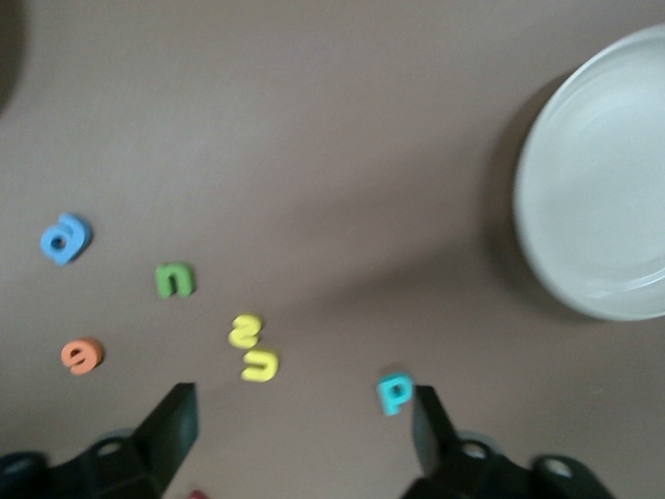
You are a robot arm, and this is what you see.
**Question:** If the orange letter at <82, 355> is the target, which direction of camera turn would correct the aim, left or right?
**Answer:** left

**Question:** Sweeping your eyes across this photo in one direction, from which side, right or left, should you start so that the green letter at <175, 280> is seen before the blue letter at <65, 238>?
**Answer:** right

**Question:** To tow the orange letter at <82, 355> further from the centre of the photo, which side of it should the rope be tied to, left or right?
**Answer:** left

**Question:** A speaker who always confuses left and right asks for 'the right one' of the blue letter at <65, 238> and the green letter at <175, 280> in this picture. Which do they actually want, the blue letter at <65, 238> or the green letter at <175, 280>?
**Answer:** the blue letter

